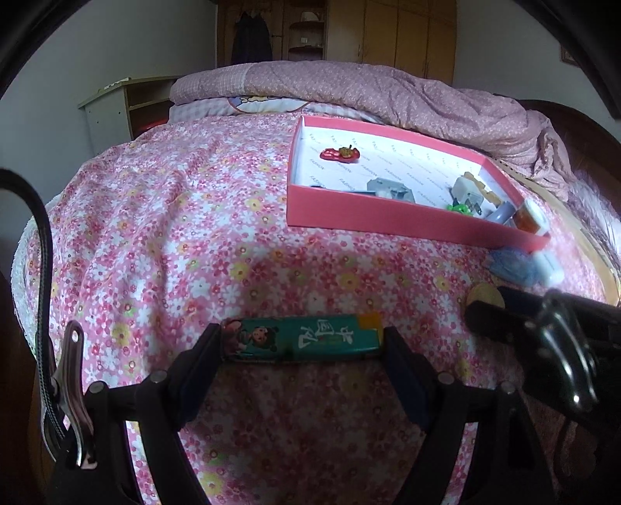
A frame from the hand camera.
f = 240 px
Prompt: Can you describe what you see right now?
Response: My gripper is holding a green item with a cartoon picture on it above a bed with a floral cover, where a shallow pink box holds several small objects.

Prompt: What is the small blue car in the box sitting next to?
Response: The small car-like toy in the box is red, not blue, and it sits by itself near the far left corner.

Prompt: Can you tell if pixel (216,452) is more than 4 centimeters away from the camera? Write 1 for yes and 0 for no.
Response: 1

Prompt: I want to know how far the pink flowered bedspread at (163,232) is from the camera. (Unit: cm) Leave out the unit.
Response: 15

Prompt: camera to the point at (300,338) distance pls
(Unit: cm) Leave out the unit.
Response: 11

Prompt: What's the distance to pixel (186,137) from the camera position in cm? Leave out the unit.
Response: 32

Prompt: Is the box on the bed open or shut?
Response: Open at the top

